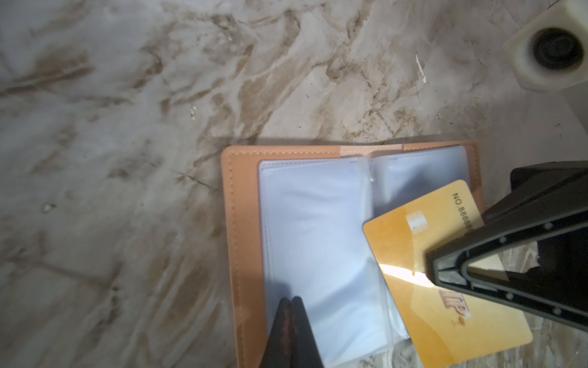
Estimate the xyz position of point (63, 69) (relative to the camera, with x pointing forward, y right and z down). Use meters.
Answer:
(0.082, -0.090, -0.046)

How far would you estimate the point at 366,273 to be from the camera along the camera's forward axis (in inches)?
4.44

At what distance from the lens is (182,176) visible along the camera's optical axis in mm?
93

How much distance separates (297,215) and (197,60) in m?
0.083

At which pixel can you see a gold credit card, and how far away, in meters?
[397, 243], 0.110 meters

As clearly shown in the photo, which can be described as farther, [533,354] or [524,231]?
[533,354]

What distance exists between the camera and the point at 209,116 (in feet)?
0.320

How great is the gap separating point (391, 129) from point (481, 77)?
96 mm

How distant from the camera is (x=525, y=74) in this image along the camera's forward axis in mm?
105

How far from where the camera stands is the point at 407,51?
13.6 centimetres

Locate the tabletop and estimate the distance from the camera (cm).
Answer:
(127, 128), 8.8 cm

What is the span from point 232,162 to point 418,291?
4.50 inches

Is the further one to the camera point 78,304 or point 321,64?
point 321,64

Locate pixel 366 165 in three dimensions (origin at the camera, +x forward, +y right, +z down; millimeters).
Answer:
(116, 43, -15)

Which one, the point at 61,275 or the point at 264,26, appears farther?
the point at 264,26

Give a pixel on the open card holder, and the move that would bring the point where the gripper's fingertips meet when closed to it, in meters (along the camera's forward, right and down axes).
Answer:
[242,223], offset (0.001, -0.021, -0.038)

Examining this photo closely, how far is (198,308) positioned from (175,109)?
84 millimetres

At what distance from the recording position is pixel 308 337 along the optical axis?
71 mm

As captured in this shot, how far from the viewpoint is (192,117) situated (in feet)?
0.313

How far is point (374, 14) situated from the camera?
129mm
